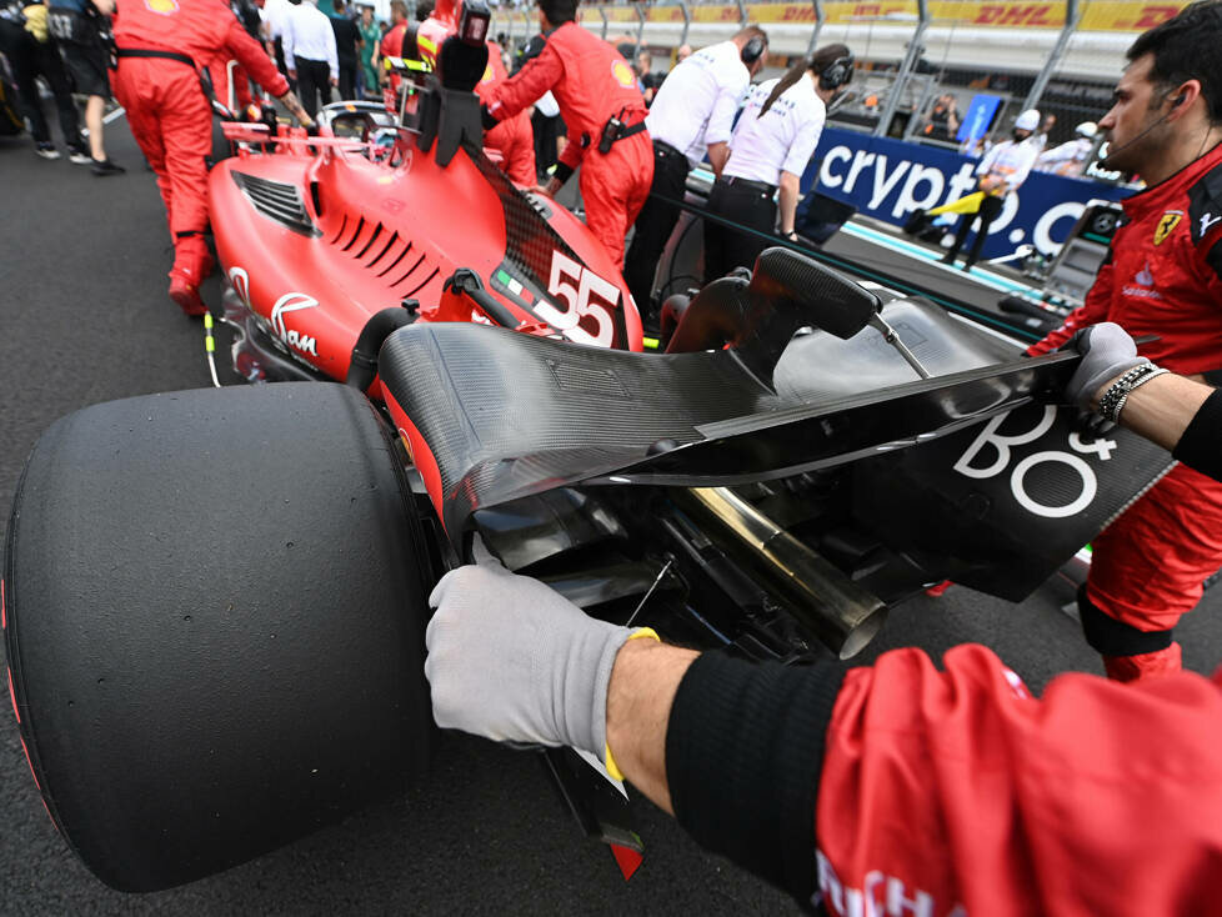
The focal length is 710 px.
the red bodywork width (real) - 1.30 m.
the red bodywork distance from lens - 2.19 m.
